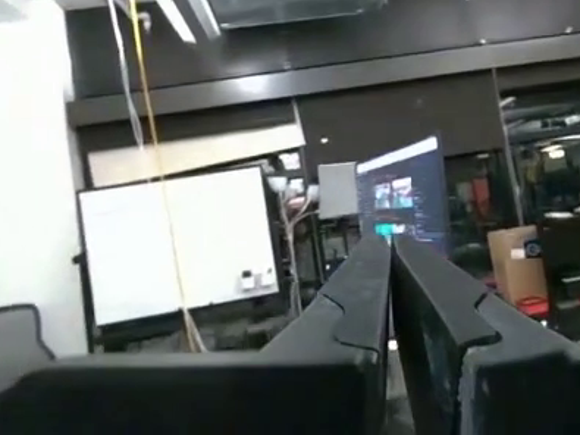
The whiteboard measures one hundred twenty-three centimetres across.
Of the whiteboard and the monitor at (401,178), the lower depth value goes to the monitor.
